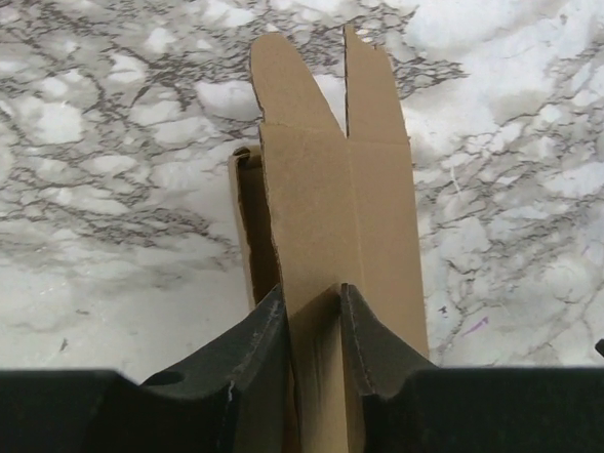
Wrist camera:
Question: From the camera, how far is the point at (379, 364)? In centimetres, please.
Answer: about 8.0 centimetres

Question: From the camera, how far is the point at (185, 109)? In centimetres, please.
Answer: about 25.6 centimetres

Question: From the camera, how far is the point at (308, 32)? In centimetres, please.
Answer: about 27.3 centimetres

Question: From the camera, how far is the point at (527, 260)? In centimetres, please.
Answer: about 33.4 centimetres

Question: From the camera, how far is the point at (504, 355)? In centimetres, please.
Answer: about 33.4 centimetres

